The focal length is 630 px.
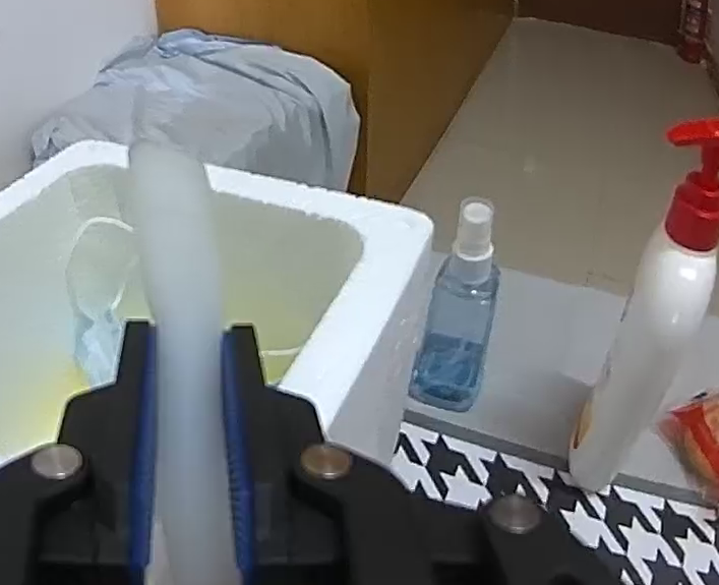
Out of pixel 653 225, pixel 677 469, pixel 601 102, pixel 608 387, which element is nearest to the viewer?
pixel 608 387

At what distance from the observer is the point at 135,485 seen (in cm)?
7.8

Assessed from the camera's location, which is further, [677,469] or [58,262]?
[677,469]

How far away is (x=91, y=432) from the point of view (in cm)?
8.5

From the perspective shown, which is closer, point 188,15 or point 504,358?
point 504,358

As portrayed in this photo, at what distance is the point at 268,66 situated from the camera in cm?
129.3

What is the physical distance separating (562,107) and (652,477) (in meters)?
2.407

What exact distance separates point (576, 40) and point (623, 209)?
1.690 meters

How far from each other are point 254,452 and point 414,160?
6.215ft

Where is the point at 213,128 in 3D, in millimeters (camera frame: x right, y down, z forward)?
(-274, -310, 1129)

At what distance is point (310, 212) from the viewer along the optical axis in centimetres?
23.5

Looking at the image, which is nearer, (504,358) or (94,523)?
(94,523)

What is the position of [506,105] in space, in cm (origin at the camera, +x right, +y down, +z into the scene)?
(63.5, -73.3, 245.4)

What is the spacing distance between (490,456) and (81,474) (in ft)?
0.981

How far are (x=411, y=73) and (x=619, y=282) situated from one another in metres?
0.823

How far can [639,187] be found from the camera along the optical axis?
2.007m

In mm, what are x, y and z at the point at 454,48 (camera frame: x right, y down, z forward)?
(367, -836, 2083)

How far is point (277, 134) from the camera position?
117.6cm

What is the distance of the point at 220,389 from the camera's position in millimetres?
120

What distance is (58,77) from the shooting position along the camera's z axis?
1.197 metres

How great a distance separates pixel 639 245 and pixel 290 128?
3.790 feet

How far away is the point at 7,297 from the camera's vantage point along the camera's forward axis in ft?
0.785

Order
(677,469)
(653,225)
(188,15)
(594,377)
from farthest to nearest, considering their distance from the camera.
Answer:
(653,225), (188,15), (594,377), (677,469)
